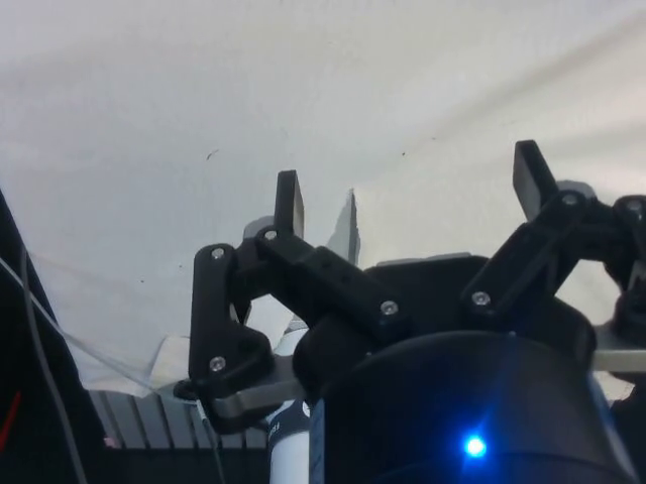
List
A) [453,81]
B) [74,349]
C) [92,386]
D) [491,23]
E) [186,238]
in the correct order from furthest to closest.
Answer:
1. [92,386]
2. [74,349]
3. [186,238]
4. [453,81]
5. [491,23]

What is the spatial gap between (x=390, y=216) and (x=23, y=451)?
33.05 inches

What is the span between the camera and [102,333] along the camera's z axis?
0.827m

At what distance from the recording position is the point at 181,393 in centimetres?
92.1

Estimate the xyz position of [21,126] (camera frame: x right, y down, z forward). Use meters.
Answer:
(-0.297, -0.124, 0.606)

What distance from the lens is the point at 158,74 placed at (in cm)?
56.7

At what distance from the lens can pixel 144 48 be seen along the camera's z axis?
0.550 metres

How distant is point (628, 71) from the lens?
0.565 m

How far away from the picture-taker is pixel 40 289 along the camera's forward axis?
77.0 cm

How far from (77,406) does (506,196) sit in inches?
28.25

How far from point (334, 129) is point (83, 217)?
0.301m

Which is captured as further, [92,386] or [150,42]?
[92,386]

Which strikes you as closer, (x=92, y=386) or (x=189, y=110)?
(x=189, y=110)

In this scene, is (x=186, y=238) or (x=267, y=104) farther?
(x=186, y=238)

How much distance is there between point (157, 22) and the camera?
0.533m

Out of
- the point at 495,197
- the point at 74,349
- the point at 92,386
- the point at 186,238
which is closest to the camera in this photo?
the point at 495,197

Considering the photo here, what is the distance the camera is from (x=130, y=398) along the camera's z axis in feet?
3.105

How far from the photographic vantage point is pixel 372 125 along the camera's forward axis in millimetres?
604

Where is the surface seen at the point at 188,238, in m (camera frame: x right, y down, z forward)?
(-0.158, -0.017, 0.708)

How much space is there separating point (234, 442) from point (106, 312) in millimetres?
366

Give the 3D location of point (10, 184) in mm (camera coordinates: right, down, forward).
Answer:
(-333, -73, 655)

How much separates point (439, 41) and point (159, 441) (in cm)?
79.4

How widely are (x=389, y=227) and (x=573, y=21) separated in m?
0.273
